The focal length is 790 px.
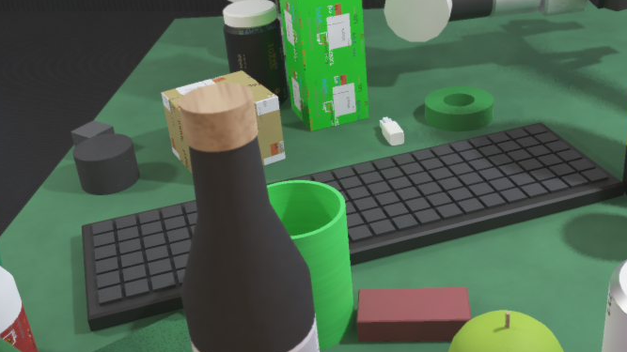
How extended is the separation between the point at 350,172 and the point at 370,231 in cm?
9.2

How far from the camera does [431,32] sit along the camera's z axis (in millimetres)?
813

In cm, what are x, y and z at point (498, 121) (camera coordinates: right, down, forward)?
(18.7, -5.5, 79.1)

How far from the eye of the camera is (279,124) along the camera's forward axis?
2.434 ft

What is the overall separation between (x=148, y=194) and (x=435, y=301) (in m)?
0.313

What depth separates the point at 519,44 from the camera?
97.0cm

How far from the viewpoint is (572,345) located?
504mm

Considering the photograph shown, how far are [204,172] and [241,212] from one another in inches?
0.92

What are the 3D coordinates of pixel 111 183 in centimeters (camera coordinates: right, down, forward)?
(-18.5, 0.7, 72.7)

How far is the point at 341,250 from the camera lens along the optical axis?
50.3 centimetres

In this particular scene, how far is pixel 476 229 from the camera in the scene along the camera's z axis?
2.031ft

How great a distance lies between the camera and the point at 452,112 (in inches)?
30.53

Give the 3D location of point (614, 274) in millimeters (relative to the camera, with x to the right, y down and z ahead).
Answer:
(144, 47, 374)

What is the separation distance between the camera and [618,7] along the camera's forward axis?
793 mm

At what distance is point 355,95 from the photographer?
806 mm
